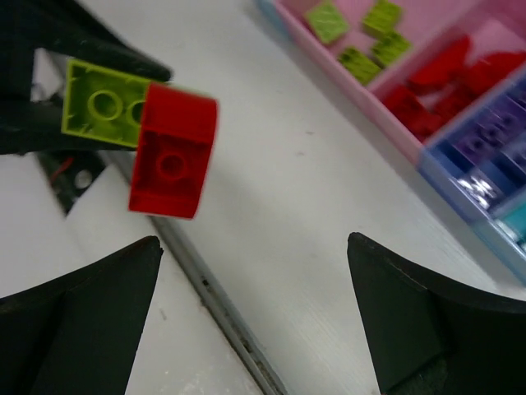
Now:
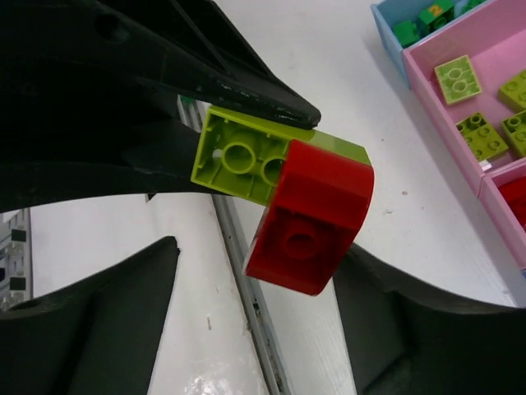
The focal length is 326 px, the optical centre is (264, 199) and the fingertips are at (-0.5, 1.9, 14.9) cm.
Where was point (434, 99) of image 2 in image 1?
[313, 42]
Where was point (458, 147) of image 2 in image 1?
[342, 77]
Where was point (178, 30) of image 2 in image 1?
out of view
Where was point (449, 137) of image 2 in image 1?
[333, 72]
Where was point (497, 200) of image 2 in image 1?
[382, 111]
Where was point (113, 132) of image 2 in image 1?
out of view
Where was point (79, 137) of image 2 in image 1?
out of view
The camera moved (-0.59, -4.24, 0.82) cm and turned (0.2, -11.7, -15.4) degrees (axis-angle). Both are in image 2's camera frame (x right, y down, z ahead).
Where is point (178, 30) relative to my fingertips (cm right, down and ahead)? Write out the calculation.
Same point in image 1: out of view, so can't triangulate
Depth by eye ≈ 13.1 cm
Right of the camera = (x - centre x) · depth / focal length = (178 - 264) · 13.1 / 326 = -3.5 cm
Down from the camera = (y - centre y) · depth / focal length = (30 - 199) · 13.1 / 326 = -6.8 cm
Offset = (right, down, depth) - fingertips = (-3.5, -6.8, 13.1) - (-0.5, 1.9, 14.9) = (-3.0, -8.7, -1.8) cm
Is that point where the fingertips would close? no
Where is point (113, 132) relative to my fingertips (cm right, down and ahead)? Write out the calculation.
Same point in image 1: out of view, so can't triangulate
Depth by eye ≈ 14.9 cm
Right of the camera = (x - centre x) · depth / focal length = (113 - 264) · 14.9 / 326 = -6.9 cm
Down from the camera = (y - centre y) · depth / focal length = (132 - 199) · 14.9 / 326 = -3.1 cm
Offset = (right, down, depth) - fingertips = (-6.9, -3.1, 14.9) - (-0.5, 1.9, 14.9) = (-6.4, -5.0, 0.0) cm
Is that point where the fingertips would close? no
